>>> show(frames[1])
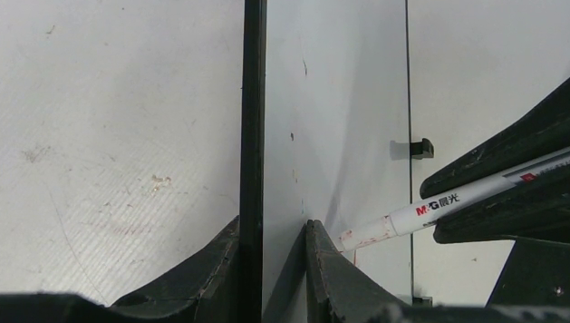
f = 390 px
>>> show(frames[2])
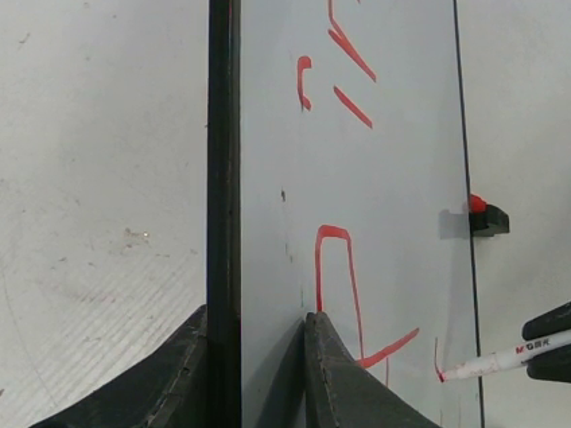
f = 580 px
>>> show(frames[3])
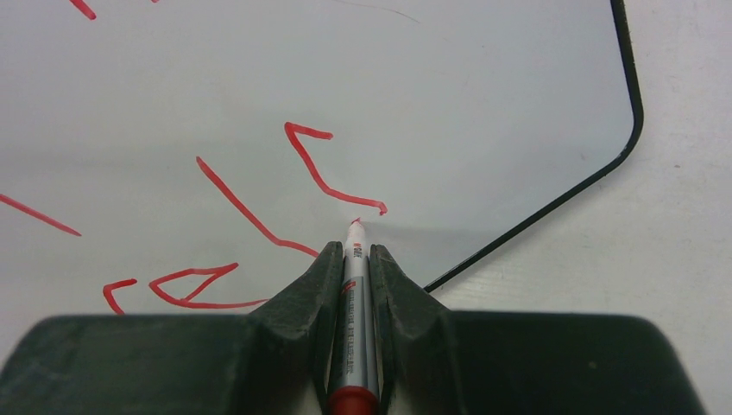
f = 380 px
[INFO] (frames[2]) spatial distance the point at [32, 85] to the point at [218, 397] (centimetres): 33.3
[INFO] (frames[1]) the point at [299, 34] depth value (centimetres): 15.3
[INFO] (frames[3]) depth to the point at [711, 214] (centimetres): 21.3
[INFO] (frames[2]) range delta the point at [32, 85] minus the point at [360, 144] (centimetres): 18.0
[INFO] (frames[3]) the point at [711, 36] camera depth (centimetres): 23.9
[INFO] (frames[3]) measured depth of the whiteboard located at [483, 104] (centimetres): 17.6
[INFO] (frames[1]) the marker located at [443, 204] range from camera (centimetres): 13.6
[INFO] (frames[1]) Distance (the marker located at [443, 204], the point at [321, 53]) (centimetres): 8.3
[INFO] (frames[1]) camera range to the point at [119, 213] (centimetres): 31.8
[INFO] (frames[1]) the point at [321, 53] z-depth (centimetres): 17.5
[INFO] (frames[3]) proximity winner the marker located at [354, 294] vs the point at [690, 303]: marker located at [354, 294]
